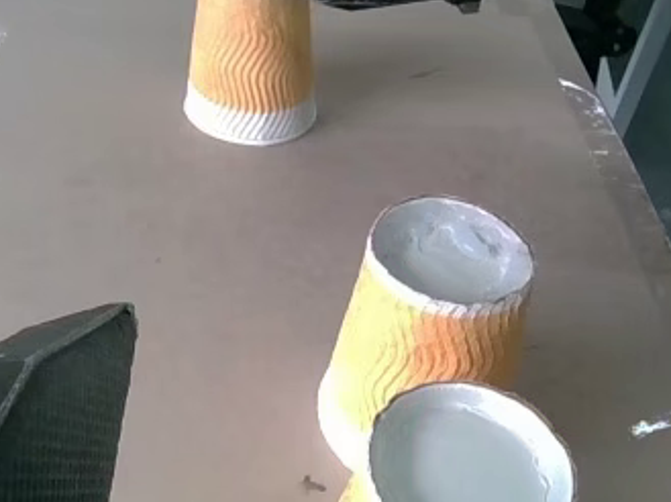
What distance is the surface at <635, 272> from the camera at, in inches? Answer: 14.8 in
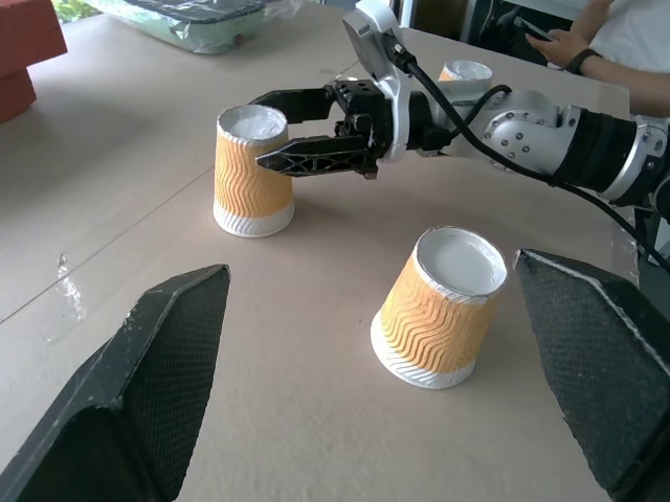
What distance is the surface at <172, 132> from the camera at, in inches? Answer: 16.8 in
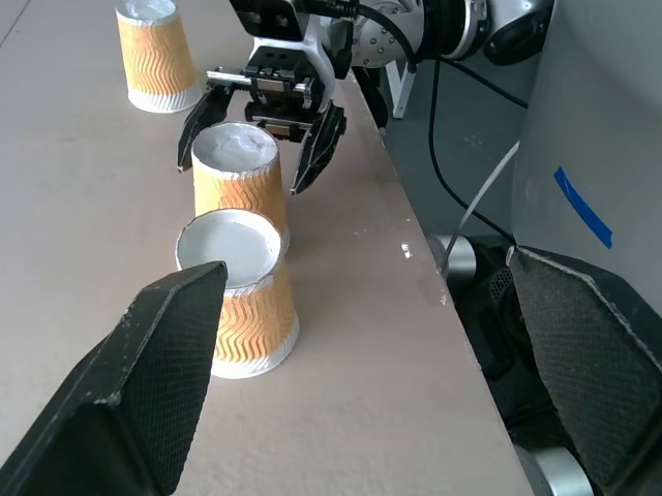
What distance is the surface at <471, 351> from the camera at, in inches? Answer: 10.6 in
